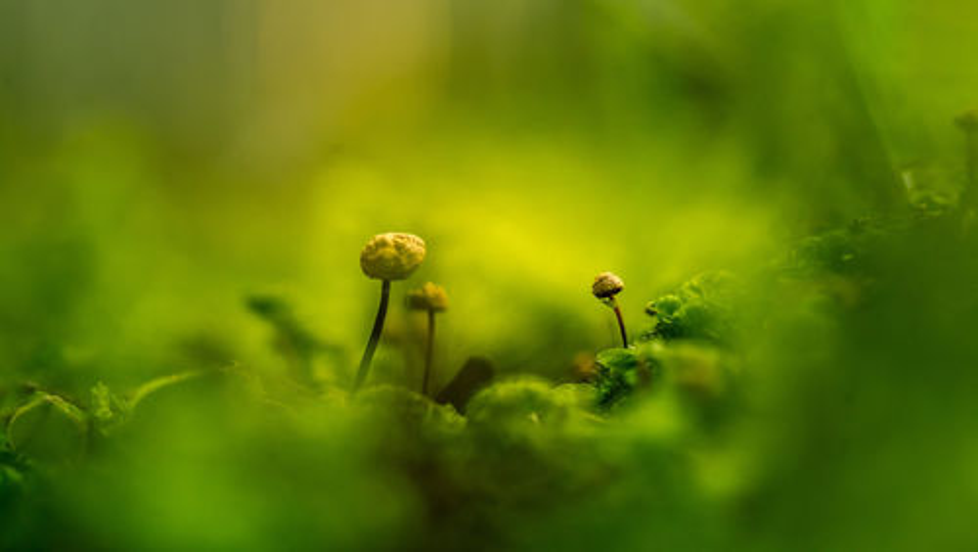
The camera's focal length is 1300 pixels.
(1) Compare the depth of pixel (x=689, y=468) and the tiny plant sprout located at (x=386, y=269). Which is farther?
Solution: The tiny plant sprout located at (x=386, y=269)
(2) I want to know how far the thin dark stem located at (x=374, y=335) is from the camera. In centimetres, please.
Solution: ~11.2 cm
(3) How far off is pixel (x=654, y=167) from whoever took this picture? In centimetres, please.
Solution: ~14.4 cm
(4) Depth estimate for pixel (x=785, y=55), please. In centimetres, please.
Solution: ~12.5 cm
